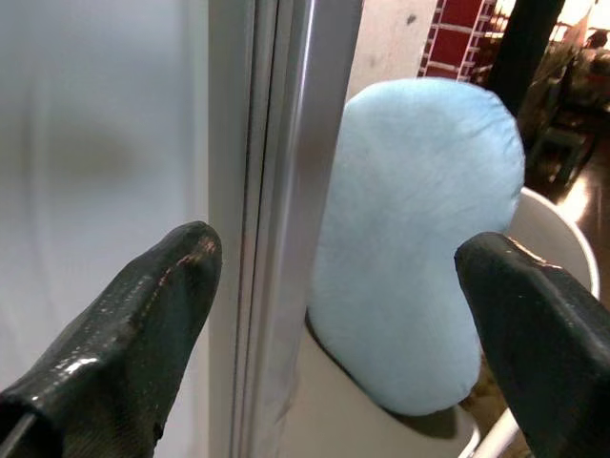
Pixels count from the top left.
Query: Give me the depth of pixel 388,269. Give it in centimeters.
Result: 49.3 cm
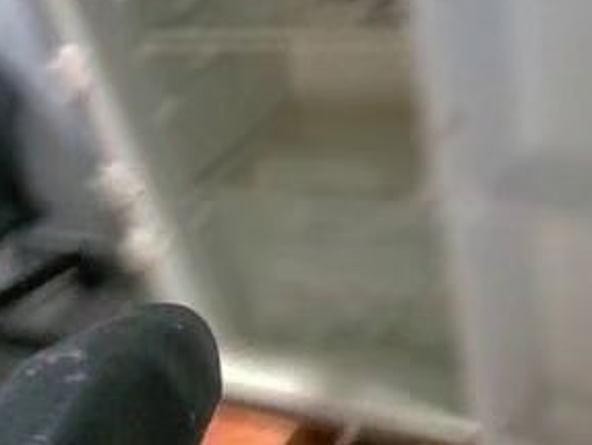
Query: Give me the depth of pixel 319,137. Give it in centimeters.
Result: 83.4 cm
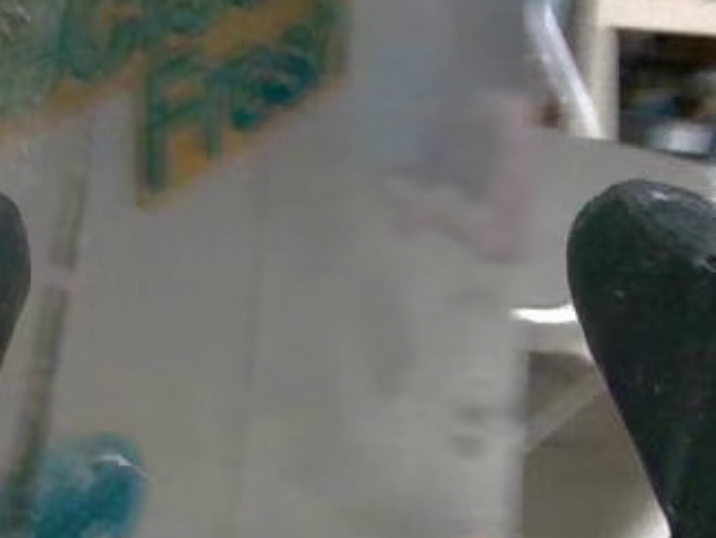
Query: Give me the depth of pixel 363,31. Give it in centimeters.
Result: 30.7 cm
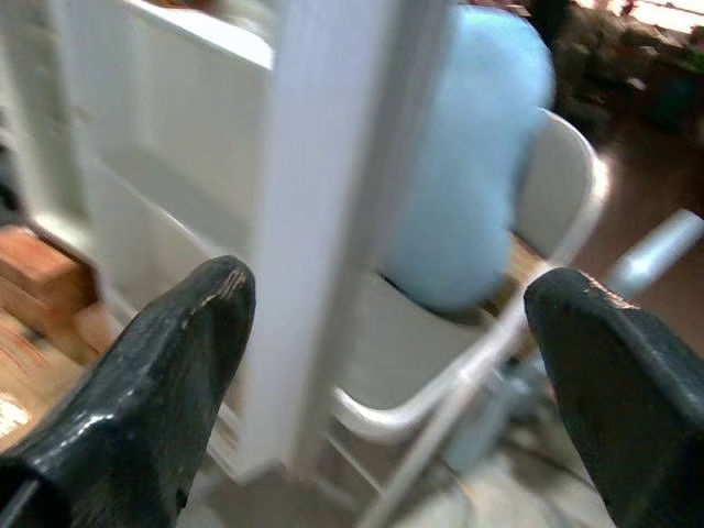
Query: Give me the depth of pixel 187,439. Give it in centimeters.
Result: 7.2 cm
